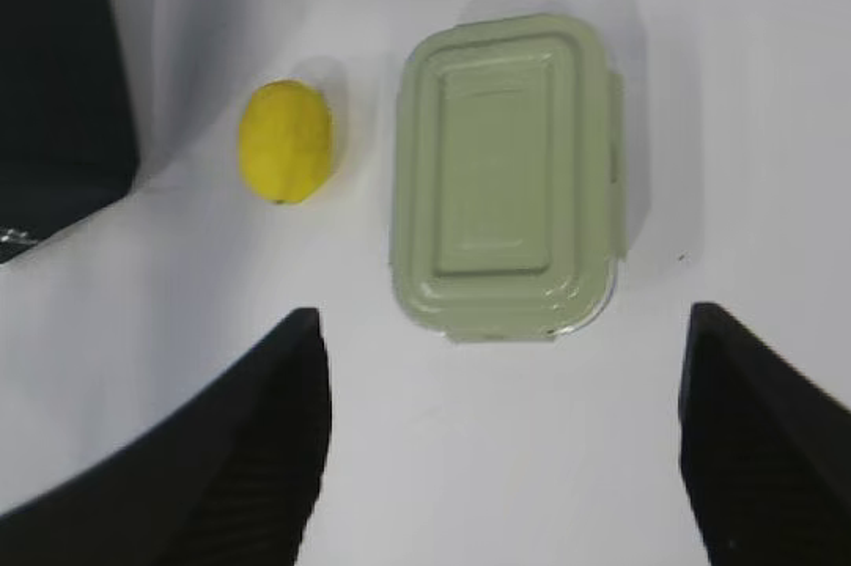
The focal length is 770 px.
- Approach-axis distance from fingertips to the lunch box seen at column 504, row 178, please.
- Around 20.9 centimeters forward.
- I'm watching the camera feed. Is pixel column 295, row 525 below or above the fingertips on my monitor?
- In the camera image, pixel column 295, row 525 is below the fingertips.
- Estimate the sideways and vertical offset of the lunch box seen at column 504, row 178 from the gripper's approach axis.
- Move 0.6 centimeters right and 5.9 centimeters down.
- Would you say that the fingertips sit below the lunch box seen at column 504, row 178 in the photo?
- Yes.
